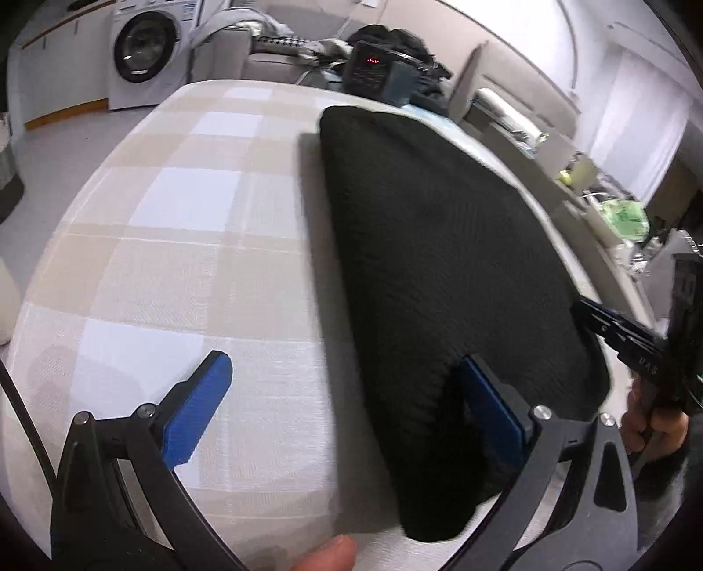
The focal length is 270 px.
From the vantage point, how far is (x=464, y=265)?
0.176 meters

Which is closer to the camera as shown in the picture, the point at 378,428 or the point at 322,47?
the point at 378,428

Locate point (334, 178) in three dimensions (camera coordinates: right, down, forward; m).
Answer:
(-0.008, -0.082, 0.211)

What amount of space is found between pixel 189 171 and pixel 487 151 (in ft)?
2.563

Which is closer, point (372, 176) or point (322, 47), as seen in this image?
point (372, 176)

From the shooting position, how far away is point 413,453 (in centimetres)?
9.9

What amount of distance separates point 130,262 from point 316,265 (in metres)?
0.136

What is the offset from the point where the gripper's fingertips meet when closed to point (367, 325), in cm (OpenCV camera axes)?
(1.3, -1.1, 1.0)

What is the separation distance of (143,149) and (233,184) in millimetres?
146

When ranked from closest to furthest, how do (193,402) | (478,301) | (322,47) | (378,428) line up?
(193,402)
(378,428)
(478,301)
(322,47)

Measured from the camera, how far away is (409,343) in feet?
0.418

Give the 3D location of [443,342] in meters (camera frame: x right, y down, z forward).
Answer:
(0.050, 0.031, 0.128)

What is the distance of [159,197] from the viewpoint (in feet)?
0.616

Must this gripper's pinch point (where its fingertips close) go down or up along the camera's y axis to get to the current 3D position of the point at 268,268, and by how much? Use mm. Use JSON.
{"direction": "up", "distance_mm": 42}

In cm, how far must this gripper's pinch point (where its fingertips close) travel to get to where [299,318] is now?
4.4

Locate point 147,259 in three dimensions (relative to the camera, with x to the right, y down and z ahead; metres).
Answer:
(-0.135, -0.014, 0.152)

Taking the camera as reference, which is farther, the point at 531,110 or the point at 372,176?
the point at 531,110

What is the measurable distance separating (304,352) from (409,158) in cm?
21.0

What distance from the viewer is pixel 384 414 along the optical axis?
0.113 meters

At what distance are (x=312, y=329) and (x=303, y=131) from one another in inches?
11.48

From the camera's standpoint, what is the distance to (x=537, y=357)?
0.486 ft

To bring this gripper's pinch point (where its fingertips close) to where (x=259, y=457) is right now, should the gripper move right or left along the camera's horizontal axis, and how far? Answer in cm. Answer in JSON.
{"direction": "left", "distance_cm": 4.1}

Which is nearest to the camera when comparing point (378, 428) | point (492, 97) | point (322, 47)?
point (378, 428)

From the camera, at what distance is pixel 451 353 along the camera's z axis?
12.5 cm

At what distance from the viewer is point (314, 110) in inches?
16.12

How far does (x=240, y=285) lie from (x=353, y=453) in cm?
11.9

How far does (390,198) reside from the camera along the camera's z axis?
0.192 metres
